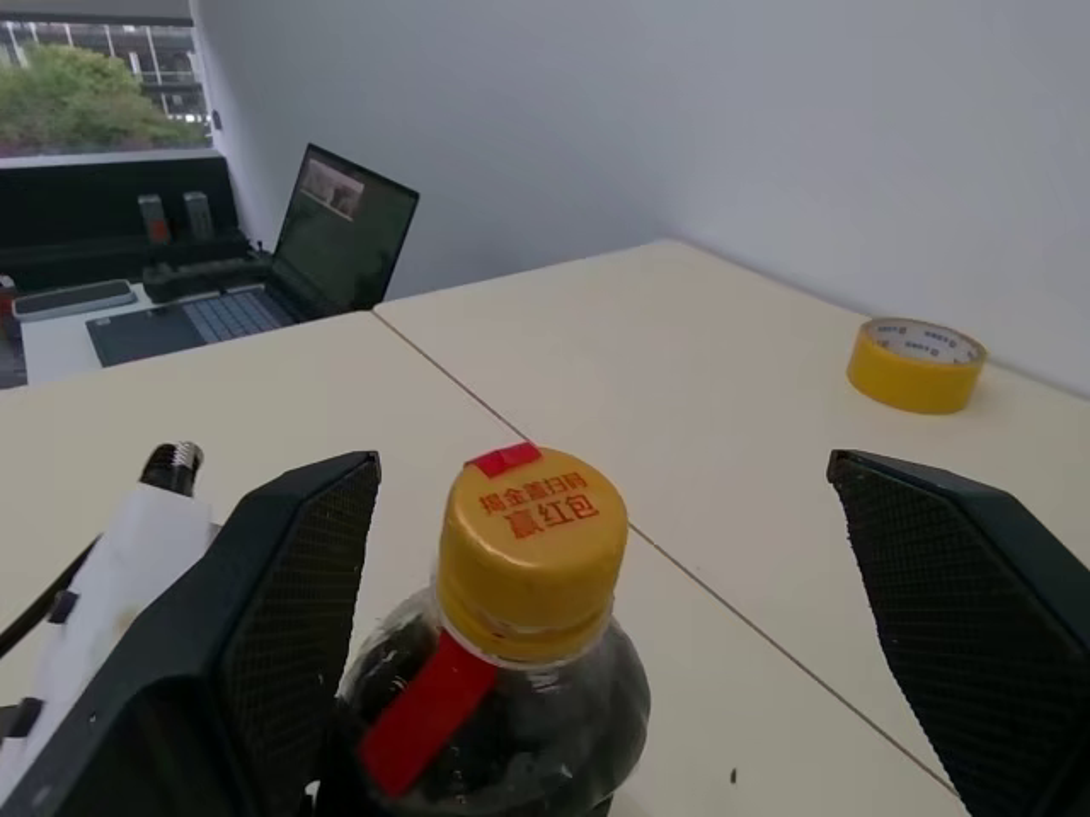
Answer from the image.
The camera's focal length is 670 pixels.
Question: Horizontal centring check: should the laptop at <349, 217> move left or right, with the camera held still?
Answer: right

Question: in this photo, which way does the laptop at <349, 217> have to slide to end up at the yellow cap at <535, 526>: right or left?
Answer: right

Question: To get to the yellow cap at <535, 526>, which way along the depth axis does the laptop at <349, 217> move, closer to the camera or farther from it?
Answer: closer

Question: To be placed on the yellow cap at <535, 526>, does the laptop at <349, 217> have to go down or up in the frame?
Answer: down

Question: Does the yellow cap at <535, 526> measure more than 1.4 cm in width? (yes/no)
Answer: yes

